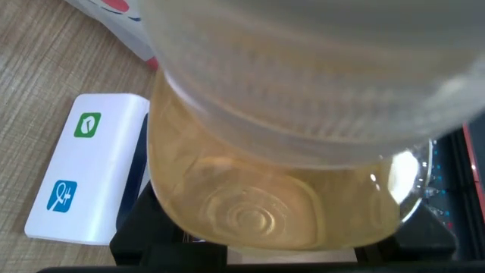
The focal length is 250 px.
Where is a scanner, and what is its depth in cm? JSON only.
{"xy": [88, 174], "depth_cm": 14.3}
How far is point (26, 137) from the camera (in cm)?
14.5
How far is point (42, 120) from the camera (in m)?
0.153
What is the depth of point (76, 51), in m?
0.176
